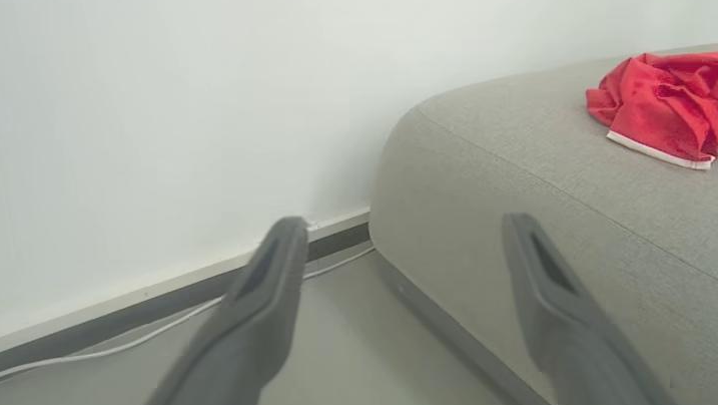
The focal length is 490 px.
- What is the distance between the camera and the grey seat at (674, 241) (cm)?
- Approximately 39.7 centimeters.
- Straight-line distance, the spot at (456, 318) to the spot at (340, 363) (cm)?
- Approximately 18.9 centimeters.
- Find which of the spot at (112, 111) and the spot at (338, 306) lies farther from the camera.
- The spot at (338, 306).
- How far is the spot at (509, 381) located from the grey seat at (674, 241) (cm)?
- Approximately 27.3 centimeters.
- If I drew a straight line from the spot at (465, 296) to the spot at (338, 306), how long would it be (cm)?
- Approximately 26.9 centimeters.
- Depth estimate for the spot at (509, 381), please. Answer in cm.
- Approximately 57.7 centimeters.
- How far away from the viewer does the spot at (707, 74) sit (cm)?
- Approximately 46.6 centimeters.
